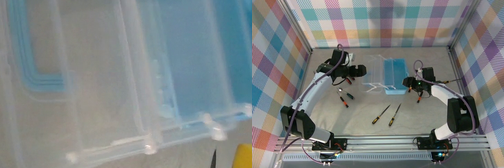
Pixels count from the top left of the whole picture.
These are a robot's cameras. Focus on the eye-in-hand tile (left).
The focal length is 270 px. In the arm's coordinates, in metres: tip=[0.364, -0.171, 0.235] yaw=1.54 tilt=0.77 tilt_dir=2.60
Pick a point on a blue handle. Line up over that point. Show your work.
Blue handle: pixel (19, 35)
Going straight down, the gripper lands at: (14, 128)
Gap right in the picture ≈ 0.000 m
Gap up in the picture ≈ 0.099 m
Picture right, in the arm's axes = (cos(yaw), sin(yaw)) = (cos(1.54), sin(1.54)) = (0.031, 1.000)
Picture up, in the arm's axes = (-sin(yaw), cos(yaw)) = (-1.000, 0.031)
Move = gap right × picture right + gap up × picture up = 0.000 × (0.031, 1.000) + 0.099 × (-1.000, 0.031) = (-0.099, 0.003) m
New position = tip + move = (0.364, -0.171) + (-0.099, 0.003) = (0.265, -0.168) m
Length of the move = √((-0.099)² + 0.003²) = 0.099 m
Already lined up (within 0.02 m)? 0.099 ≥ 0.02, so no
